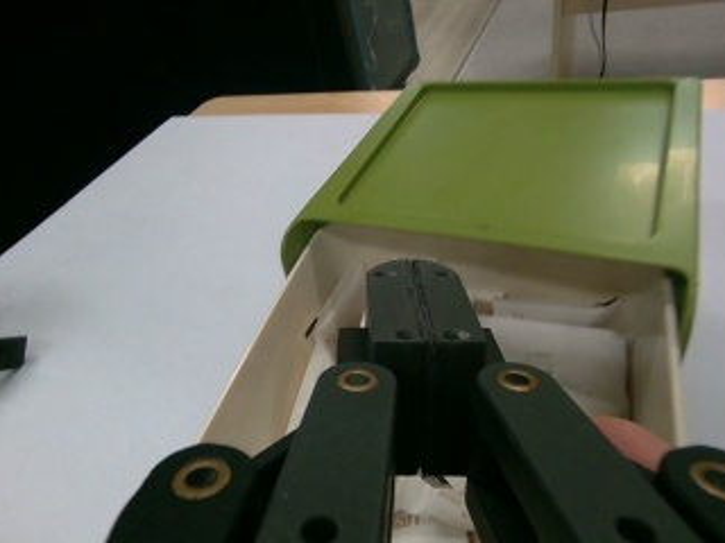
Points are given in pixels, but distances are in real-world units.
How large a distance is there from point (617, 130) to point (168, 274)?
0.343m

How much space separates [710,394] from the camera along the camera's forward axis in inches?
9.33

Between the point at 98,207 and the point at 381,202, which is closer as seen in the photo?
the point at 381,202

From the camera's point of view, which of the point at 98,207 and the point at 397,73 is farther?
the point at 397,73

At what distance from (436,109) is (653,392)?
6.27 inches

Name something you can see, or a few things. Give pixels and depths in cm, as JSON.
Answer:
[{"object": "packets", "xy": [556, 345], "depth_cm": 19.0}]

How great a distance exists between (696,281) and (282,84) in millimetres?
1458

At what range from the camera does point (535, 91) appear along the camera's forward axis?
0.236 metres

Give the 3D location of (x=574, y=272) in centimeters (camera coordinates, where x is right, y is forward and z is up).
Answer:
(8.0, 18.6, 0.0)

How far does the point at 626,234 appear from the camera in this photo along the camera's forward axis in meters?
0.154

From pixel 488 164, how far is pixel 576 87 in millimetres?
70

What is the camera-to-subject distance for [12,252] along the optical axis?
49.8 centimetres

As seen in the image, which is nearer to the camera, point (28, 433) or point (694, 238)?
point (694, 238)

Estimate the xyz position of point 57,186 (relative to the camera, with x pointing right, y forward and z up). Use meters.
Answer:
(-0.638, 1.034, 0.178)

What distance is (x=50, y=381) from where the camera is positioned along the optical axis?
13.80 inches

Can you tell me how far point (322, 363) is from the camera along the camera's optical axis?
19.5 centimetres

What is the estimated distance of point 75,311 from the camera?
40.2 cm

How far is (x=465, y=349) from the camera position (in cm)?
7.7
